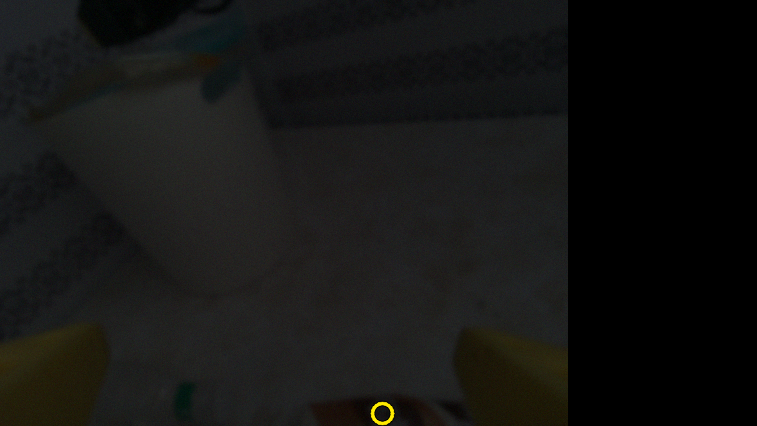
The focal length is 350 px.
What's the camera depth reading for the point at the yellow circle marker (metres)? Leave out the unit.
0.255

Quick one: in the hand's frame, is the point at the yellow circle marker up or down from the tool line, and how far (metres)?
down: 0.170

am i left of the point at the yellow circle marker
yes

